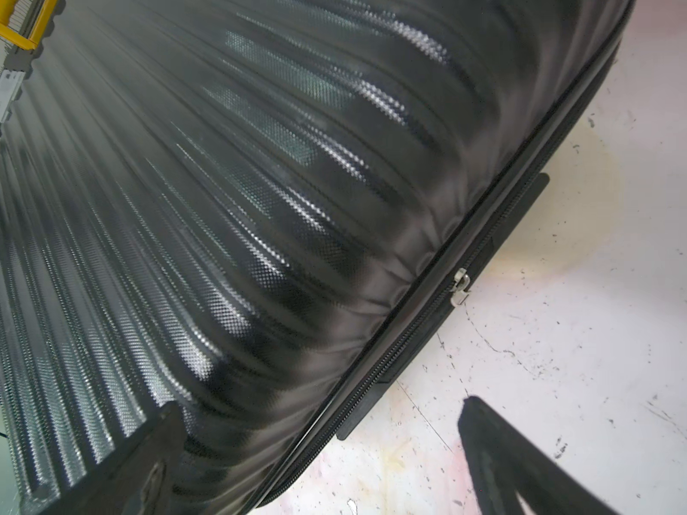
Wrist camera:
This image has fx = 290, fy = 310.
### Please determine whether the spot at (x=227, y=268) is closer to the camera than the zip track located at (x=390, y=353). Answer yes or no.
yes

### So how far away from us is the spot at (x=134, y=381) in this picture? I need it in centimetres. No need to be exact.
Its depth is about 11 centimetres.

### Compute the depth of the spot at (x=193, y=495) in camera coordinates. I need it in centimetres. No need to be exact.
11 centimetres, roughly.

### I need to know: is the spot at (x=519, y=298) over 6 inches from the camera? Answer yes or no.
yes

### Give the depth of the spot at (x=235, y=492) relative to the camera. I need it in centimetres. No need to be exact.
Its depth is about 12 centimetres.

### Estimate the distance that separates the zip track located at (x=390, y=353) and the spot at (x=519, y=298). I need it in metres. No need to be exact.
It's about 0.15 metres.

